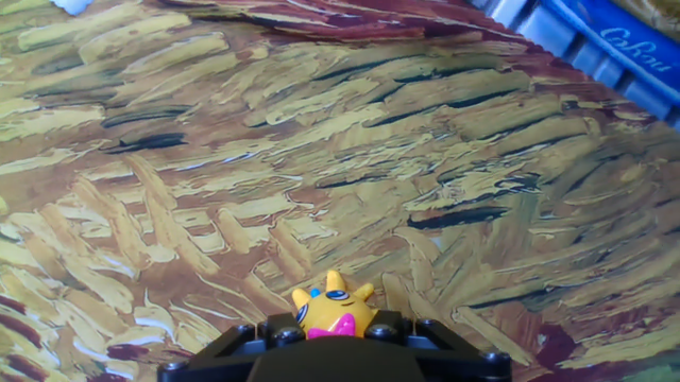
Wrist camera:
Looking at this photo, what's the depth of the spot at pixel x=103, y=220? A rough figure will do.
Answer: ~30 cm.
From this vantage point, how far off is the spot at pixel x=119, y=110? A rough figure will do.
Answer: ~30 cm.
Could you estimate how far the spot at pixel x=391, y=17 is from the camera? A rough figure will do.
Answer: ~31 cm.
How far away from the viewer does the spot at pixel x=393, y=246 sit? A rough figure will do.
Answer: ~30 cm.
